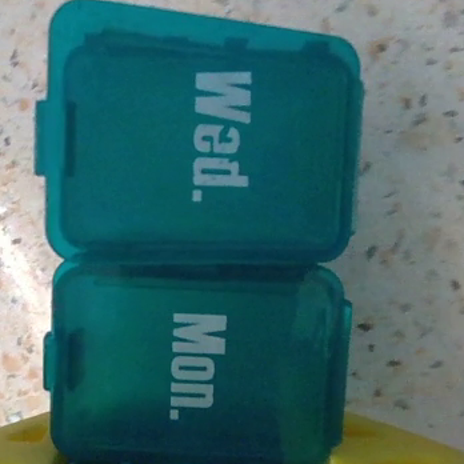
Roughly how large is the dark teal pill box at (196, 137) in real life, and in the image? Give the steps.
Actual span ≈ 4.1 cm
Edge pixels: (37, 125), (358, 150)
Span in pixels = √((358 − 37)² + (150 − 125)²) = 322 px
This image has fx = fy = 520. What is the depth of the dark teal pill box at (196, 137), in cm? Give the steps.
Distance = focal length × actual span ÷ span in pixels = 520 × 4.1 ÷ 322 = 6.6 cm
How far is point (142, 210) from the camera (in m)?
0.07
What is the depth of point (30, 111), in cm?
12.4
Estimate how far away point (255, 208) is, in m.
0.07
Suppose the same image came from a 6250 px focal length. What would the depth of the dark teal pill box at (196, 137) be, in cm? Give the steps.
Distance = focal length × actual span ÷ span in pixels = 6250 × 4.1 ÷ 322 = 79.6 cm
